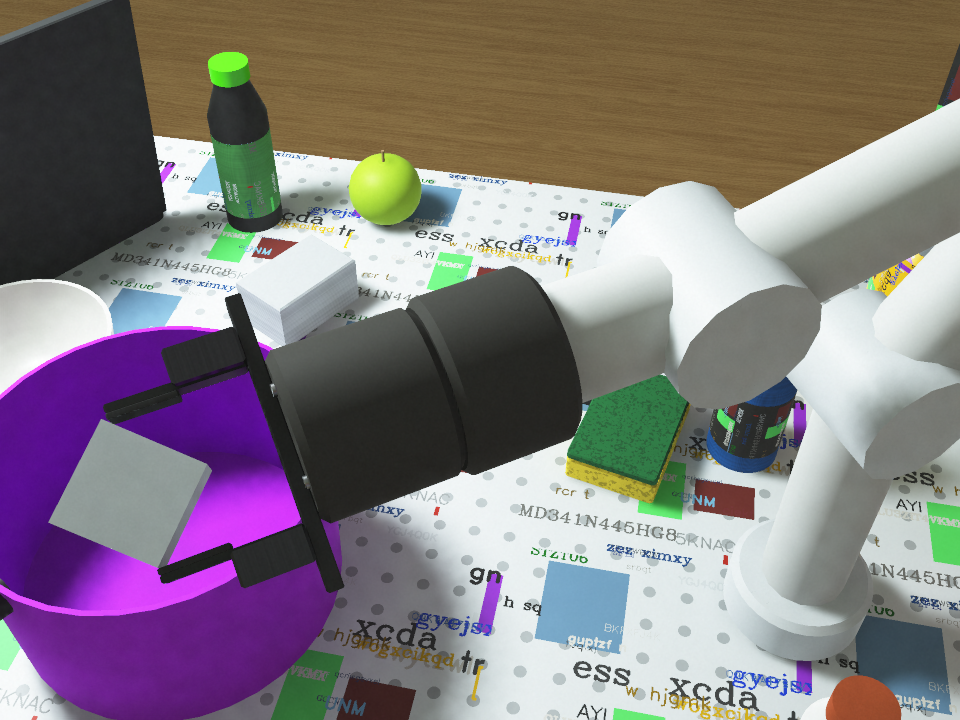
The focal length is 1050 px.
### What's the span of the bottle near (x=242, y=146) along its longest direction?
150 millimetres.

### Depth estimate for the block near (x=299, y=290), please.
774 millimetres.

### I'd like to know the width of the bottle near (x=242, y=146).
45 millimetres.

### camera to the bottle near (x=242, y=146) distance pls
827 millimetres.

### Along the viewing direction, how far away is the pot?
647 millimetres.

